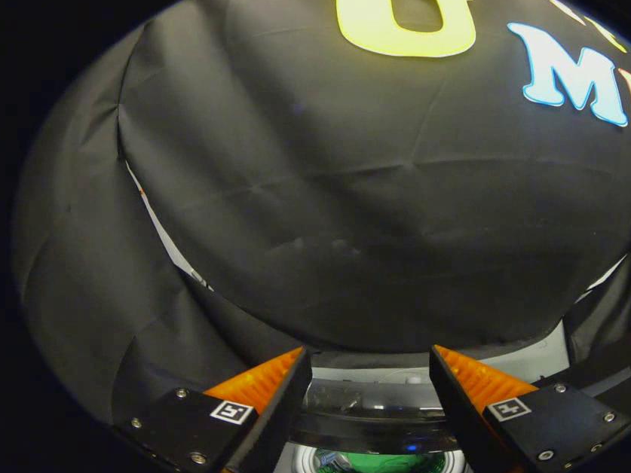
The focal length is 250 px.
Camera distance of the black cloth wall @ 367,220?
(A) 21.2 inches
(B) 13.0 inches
A

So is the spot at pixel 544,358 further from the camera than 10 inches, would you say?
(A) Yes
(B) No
A

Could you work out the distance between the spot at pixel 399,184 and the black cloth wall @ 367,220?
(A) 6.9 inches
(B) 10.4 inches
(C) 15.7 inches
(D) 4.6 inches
D

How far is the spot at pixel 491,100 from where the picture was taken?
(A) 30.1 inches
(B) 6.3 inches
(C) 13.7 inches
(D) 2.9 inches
C

